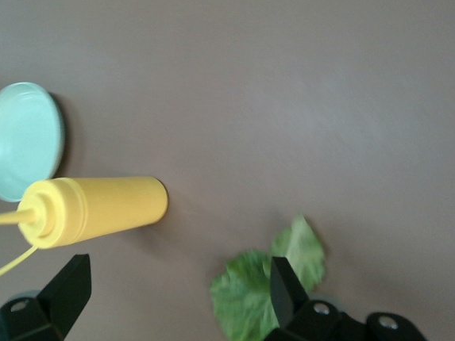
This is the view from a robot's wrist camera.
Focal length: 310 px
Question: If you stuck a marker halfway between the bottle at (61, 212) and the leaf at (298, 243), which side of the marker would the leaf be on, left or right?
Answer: right

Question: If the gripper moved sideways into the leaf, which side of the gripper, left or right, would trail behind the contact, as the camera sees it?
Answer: left

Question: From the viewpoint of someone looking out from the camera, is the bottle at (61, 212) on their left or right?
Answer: left

